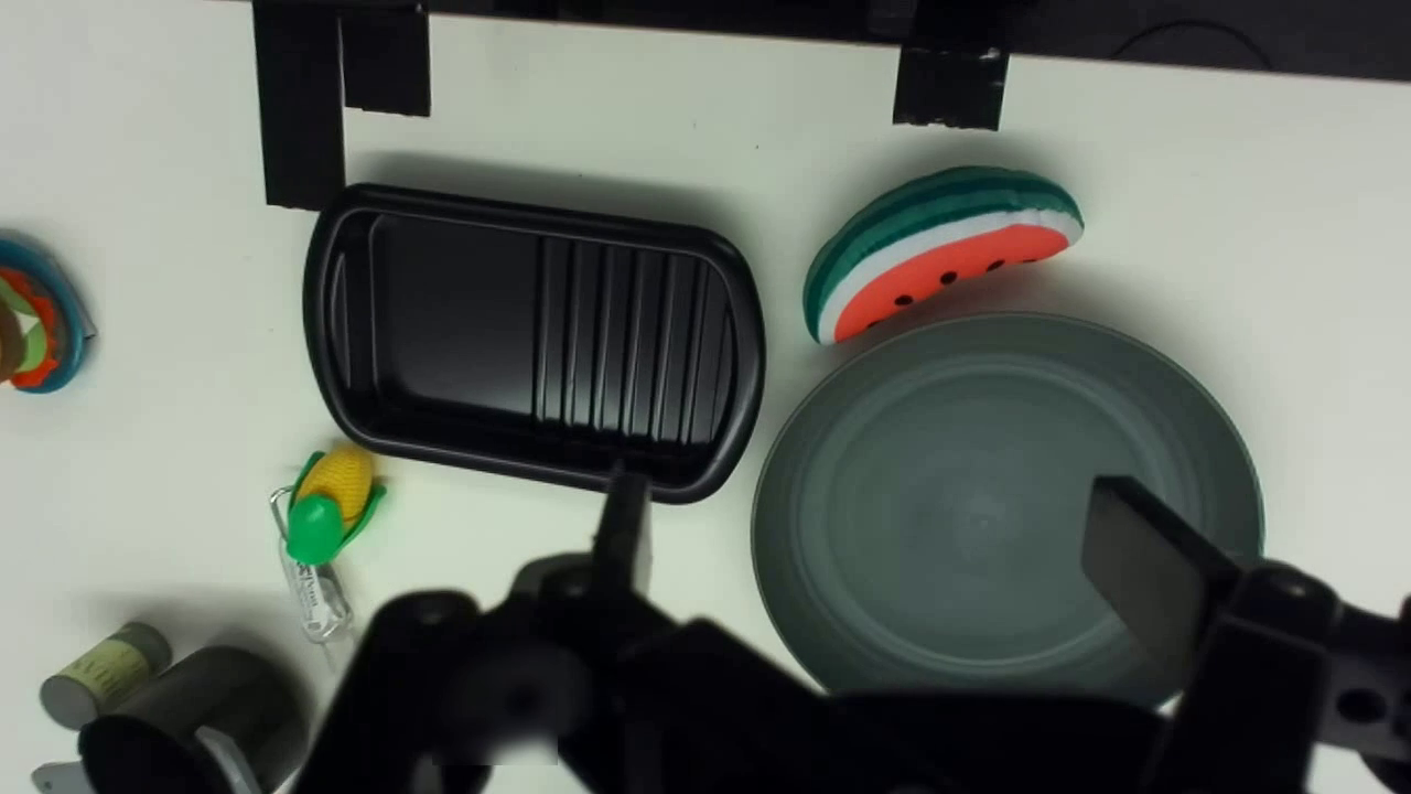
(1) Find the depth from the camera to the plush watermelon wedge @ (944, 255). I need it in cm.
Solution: It's 36.2 cm away.
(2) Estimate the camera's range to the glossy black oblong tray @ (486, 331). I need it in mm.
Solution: Close to 462 mm.
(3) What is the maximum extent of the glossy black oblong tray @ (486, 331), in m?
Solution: close to 0.258 m
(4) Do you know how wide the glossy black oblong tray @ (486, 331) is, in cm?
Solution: About 15.2 cm.
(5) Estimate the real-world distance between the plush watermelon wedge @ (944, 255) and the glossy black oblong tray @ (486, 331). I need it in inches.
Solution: That's roughly 10.0 in.
